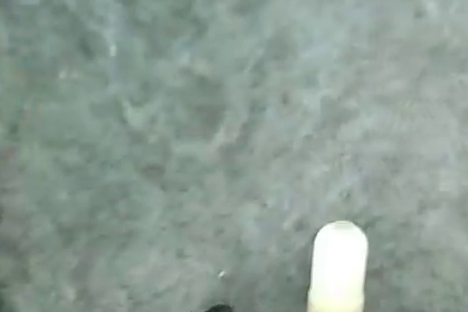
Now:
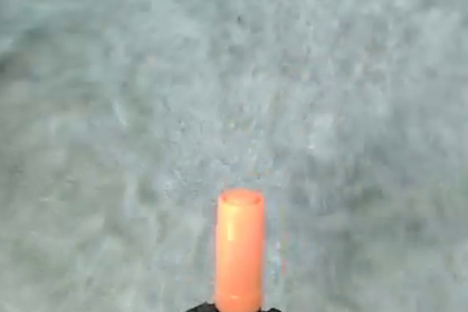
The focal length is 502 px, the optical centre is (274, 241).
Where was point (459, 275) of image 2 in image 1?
out of view
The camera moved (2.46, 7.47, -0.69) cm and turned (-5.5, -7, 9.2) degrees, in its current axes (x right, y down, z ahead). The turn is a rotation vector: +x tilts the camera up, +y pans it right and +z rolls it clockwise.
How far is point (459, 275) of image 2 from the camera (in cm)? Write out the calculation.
Match in image 1: out of view, so can't triangulate
Estimated depth: about 16.7 cm
